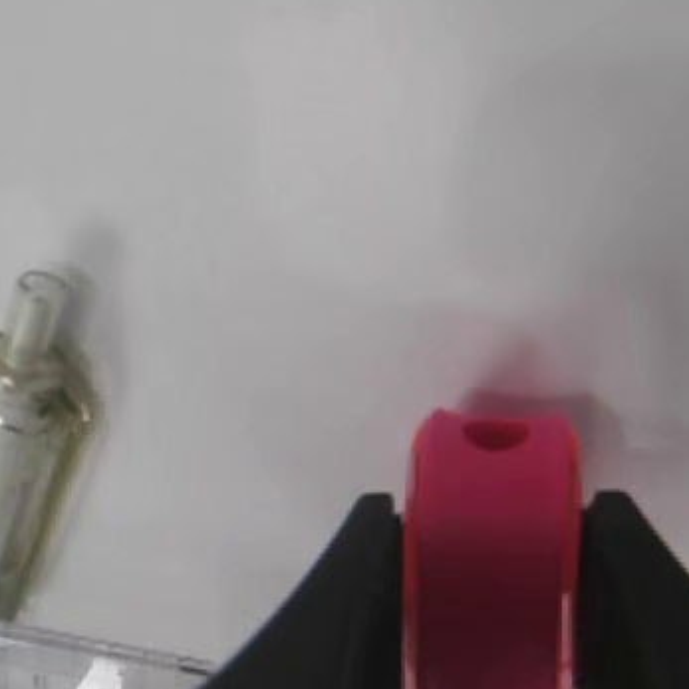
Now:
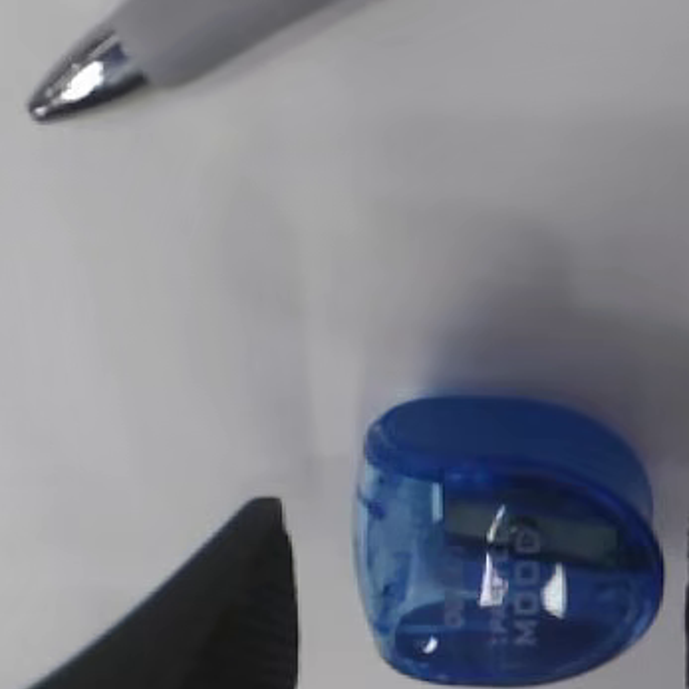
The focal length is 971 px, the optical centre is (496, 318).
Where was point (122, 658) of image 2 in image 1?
on the gripper
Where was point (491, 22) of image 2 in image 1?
out of view
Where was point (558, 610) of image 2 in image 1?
out of view
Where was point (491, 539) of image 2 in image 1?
out of view
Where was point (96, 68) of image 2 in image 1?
out of view
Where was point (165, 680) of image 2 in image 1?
on the gripper
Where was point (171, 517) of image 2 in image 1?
out of view
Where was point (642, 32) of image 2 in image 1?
out of view
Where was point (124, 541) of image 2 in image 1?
out of view
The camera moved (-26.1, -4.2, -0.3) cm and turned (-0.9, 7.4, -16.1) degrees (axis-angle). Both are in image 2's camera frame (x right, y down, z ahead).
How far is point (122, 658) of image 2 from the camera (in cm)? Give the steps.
Same point in image 1: it moves with the camera, so can't triangulate
Depth by eye ~ 8.2 cm
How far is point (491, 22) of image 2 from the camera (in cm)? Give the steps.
Same point in image 1: out of view, so can't triangulate
Depth by eye ~ 11.3 cm
